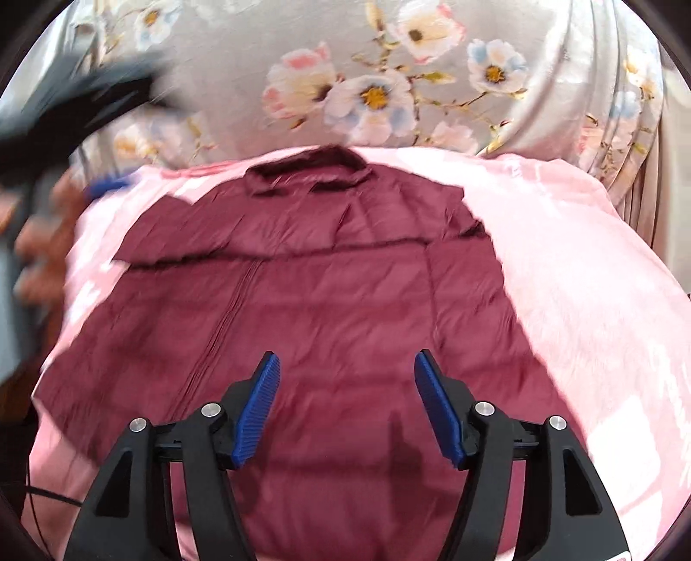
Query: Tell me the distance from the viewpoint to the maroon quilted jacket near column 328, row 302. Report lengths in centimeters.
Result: 21.6
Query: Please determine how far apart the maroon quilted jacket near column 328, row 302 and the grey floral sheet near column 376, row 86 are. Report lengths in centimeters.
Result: 54.6
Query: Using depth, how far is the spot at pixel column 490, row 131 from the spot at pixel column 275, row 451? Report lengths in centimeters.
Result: 75.3
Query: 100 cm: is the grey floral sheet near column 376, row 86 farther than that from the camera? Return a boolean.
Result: false
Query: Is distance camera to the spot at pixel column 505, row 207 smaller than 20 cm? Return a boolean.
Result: false
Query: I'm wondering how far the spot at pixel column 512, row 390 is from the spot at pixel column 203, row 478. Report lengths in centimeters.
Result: 17.2
